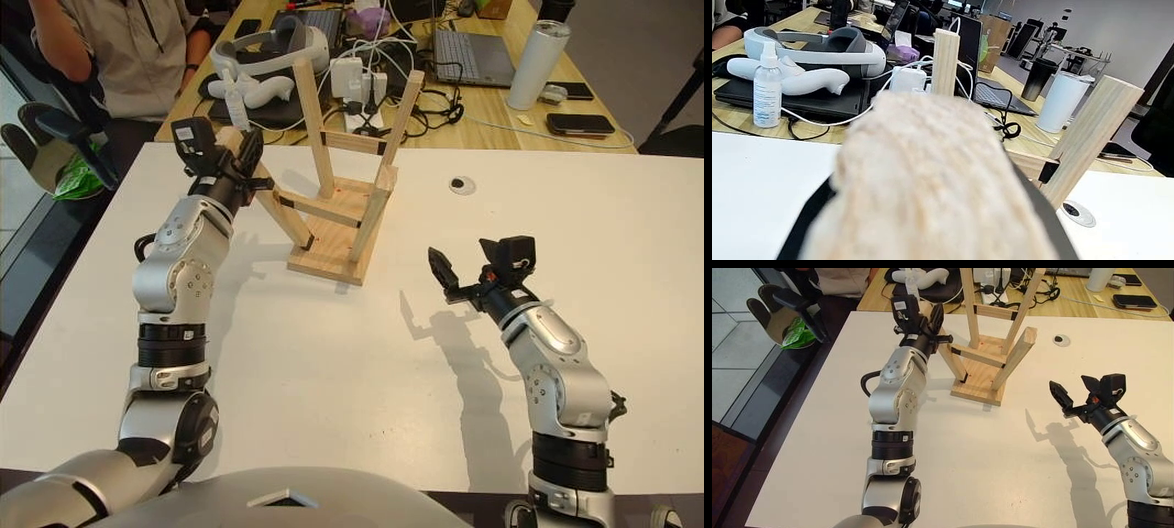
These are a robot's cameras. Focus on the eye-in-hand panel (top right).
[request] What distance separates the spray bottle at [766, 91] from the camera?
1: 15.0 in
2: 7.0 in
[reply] 1: 15.0 in
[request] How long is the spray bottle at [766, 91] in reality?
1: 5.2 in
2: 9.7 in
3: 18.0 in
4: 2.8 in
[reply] 1: 5.2 in
